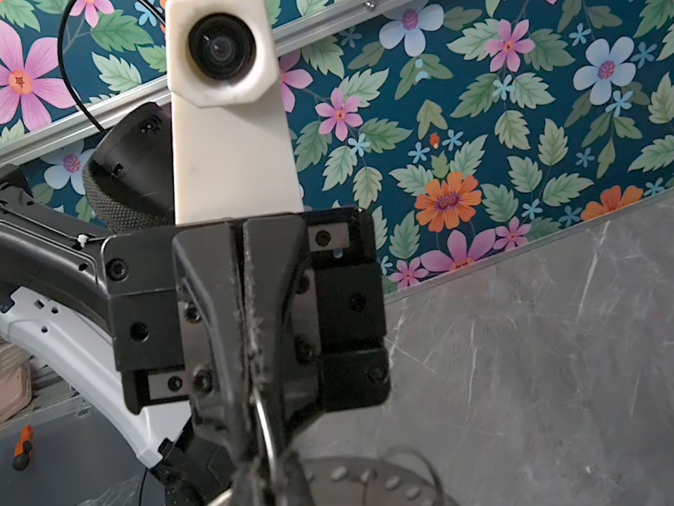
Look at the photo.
Looking through the camera, the spot at pixel (482, 355) is about 62 centimetres away.
Of the two, the spot at pixel (473, 473) and the spot at pixel (409, 139), the one nearest the camera is the spot at pixel (473, 473).
distance from the spot at pixel (482, 355) to the spot at pixel (413, 11) is roughly 42 centimetres
The camera is separated from the spot at pixel (413, 11) by 63 centimetres.
Depth-wise, the spot at pixel (5, 454) exceeds the spot at pixel (121, 73) by 10 centimetres.
The direct distance between the spot at pixel (473, 473) and the spot at pixel (632, 407) works out to 16 centimetres.
Relative to the camera, the spot at pixel (632, 407) sits at a depth of 52 centimetres.
Between the spot at pixel (409, 139) and the spot at pixel (121, 73), the distance is 42 centimetres.
